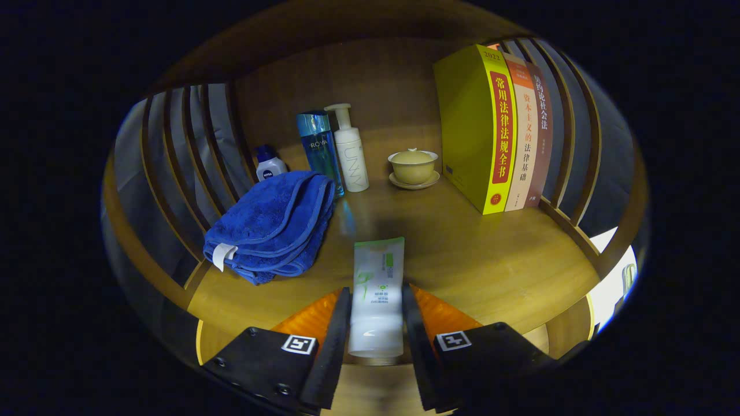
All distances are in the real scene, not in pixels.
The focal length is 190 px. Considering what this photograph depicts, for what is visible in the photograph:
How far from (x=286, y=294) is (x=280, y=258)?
0.145ft

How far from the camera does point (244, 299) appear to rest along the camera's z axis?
0.504ft

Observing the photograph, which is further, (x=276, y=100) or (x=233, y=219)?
(x=276, y=100)

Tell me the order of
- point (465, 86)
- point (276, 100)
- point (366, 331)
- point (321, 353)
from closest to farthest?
point (321, 353) < point (366, 331) < point (465, 86) < point (276, 100)

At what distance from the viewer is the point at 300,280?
0.177 metres

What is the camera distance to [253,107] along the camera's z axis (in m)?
0.261

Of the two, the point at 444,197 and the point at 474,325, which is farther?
the point at 444,197

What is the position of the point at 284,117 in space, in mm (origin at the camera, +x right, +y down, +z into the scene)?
(-173, -215, 286)

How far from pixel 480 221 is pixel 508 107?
0.555 feet

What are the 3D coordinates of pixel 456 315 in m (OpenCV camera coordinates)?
(0.047, 0.066, 0.088)

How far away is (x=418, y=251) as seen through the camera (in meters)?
0.193

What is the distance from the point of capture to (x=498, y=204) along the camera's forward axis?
8.59 inches

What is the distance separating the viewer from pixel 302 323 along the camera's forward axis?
0.280ft

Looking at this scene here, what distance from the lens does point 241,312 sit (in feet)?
0.451

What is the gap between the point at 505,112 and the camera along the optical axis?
0.462 ft

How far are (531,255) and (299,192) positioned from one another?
0.282 metres

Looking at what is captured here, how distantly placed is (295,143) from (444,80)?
0.301m

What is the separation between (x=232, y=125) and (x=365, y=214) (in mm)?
341

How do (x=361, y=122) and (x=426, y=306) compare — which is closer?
(x=426, y=306)

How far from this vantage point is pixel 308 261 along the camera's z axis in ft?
0.584

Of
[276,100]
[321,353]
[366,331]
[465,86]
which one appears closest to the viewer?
[321,353]

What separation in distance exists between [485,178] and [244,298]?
0.330 m

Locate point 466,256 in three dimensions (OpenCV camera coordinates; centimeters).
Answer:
(9.3, 4.8, 17.4)
